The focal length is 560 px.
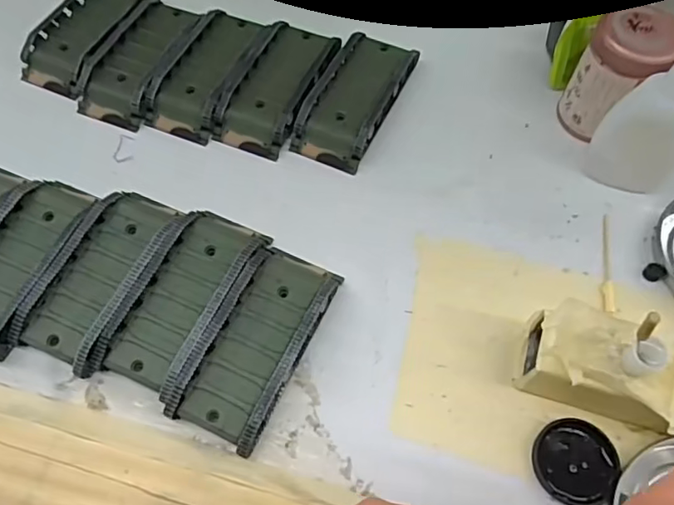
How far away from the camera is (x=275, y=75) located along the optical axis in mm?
345

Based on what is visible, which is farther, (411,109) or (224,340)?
(411,109)

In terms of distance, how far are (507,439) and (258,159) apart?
20.2cm

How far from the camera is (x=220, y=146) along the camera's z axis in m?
0.334

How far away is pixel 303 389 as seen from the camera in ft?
0.870

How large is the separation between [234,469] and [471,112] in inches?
9.55

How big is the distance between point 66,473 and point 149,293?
8.6 cm

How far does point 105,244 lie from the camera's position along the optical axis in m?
0.289

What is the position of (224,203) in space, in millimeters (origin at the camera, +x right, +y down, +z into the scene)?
(-63, -27, 316)

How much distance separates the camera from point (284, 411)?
26.1cm

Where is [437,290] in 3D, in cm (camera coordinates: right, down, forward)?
(5.3, 2.0, 29.3)

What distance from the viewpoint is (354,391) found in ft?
0.873

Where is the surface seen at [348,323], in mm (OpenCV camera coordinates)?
(6, 36, 282)

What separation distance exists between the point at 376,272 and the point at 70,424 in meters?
0.164

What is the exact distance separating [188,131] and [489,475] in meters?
0.248

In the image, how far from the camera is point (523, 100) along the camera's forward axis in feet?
1.135

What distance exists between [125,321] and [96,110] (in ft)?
0.490

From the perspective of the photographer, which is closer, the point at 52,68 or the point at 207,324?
the point at 207,324

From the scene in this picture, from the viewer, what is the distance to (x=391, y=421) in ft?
0.850

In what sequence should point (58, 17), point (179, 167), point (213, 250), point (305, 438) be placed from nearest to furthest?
point (305, 438)
point (213, 250)
point (179, 167)
point (58, 17)

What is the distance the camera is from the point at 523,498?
23.9 centimetres

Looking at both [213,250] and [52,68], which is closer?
[213,250]

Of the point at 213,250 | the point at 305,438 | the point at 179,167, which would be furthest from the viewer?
the point at 179,167
